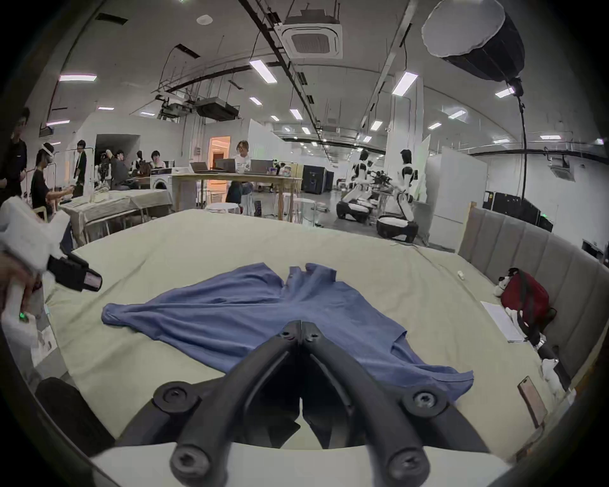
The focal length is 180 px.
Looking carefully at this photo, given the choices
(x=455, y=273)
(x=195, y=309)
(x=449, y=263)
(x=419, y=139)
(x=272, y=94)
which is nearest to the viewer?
(x=195, y=309)

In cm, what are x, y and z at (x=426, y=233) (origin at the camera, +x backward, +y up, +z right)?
(-271.5, 18.1, 215.1)

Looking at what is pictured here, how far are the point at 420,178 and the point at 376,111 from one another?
487.7cm

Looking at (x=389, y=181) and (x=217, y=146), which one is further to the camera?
(x=217, y=146)

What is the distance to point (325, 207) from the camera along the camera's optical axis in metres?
4.50

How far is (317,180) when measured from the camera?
25.985 feet

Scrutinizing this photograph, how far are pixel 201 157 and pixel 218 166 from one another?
6020 mm

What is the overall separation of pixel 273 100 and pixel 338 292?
9289mm

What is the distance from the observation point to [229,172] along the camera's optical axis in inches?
84.09

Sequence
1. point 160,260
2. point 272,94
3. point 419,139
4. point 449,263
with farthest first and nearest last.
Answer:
point 272,94 > point 419,139 > point 449,263 > point 160,260

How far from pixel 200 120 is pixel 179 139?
1198 mm

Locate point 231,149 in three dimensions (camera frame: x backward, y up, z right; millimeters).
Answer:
(-6174, 3732, -2923)

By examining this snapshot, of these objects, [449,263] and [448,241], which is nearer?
[449,263]

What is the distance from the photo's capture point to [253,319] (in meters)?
0.33

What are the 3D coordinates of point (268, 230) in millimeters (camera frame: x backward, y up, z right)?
(-929, 72, -191)

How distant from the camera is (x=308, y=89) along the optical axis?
19.469 feet

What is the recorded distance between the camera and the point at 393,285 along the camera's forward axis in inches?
20.93

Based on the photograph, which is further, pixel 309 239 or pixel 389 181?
pixel 389 181

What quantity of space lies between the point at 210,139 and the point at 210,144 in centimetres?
21.3

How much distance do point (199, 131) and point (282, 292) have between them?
838.3 centimetres

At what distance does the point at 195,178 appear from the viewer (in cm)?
194.3

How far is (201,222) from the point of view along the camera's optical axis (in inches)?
36.59

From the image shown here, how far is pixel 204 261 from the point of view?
1.719 ft
